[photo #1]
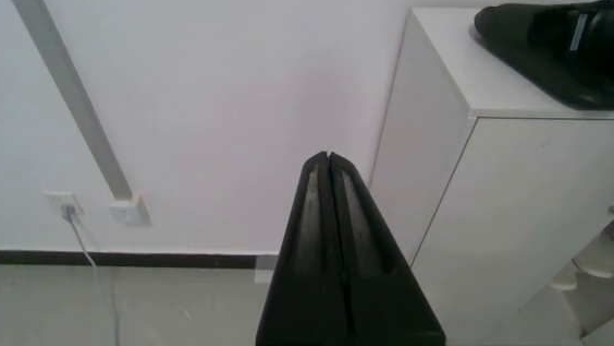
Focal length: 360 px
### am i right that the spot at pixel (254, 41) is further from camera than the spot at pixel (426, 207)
yes

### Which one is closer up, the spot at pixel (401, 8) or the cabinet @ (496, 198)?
the cabinet @ (496, 198)

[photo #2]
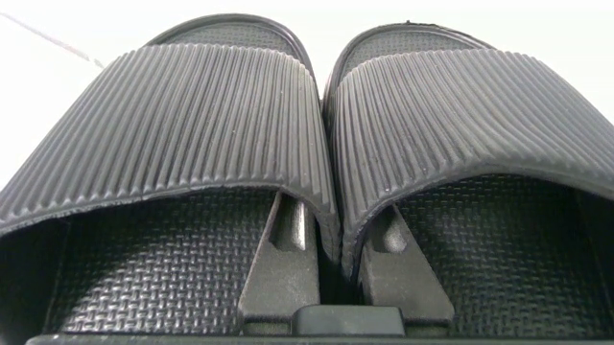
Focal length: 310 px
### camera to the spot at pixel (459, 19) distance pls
about 14.6 in

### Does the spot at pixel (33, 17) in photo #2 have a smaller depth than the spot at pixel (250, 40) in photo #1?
yes

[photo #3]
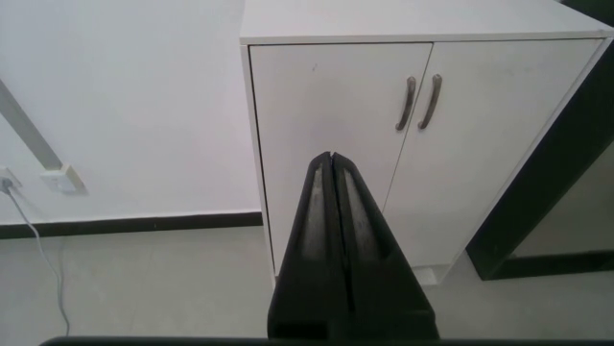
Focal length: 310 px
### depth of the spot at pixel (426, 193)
about 25.7 in

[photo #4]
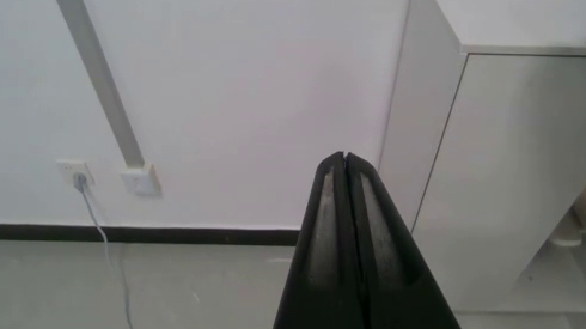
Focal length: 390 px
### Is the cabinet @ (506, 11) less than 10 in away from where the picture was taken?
no

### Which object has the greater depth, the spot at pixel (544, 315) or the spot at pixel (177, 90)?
the spot at pixel (544, 315)

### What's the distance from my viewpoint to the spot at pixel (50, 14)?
about 28.2 in

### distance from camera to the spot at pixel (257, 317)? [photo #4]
about 39.5 in

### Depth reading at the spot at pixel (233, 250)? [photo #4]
about 44.8 in

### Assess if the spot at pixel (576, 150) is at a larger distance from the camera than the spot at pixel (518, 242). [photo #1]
no

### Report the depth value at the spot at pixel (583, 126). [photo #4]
about 19.3 in

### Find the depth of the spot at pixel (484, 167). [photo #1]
about 15.3 in

